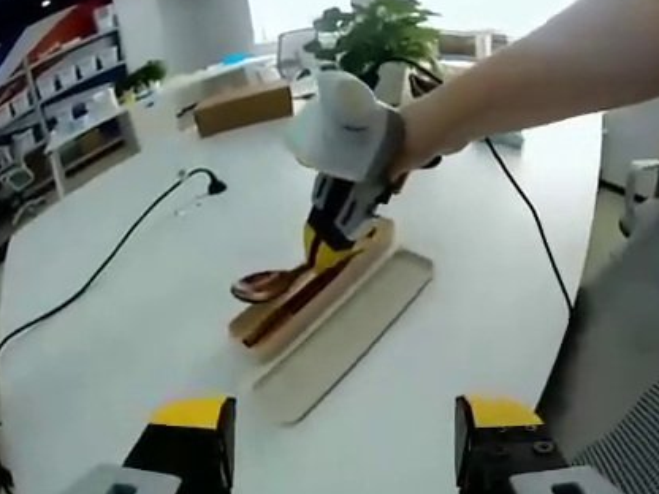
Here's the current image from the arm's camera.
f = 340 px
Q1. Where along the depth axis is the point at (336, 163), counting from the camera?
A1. 23.8 centimeters

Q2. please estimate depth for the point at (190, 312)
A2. 37.4 centimeters

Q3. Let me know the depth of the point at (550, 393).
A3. 23.9 centimeters

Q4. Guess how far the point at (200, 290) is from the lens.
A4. 40.3 centimeters

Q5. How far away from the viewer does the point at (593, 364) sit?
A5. 23.2 centimeters

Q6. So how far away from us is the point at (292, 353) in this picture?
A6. 31.3 centimeters

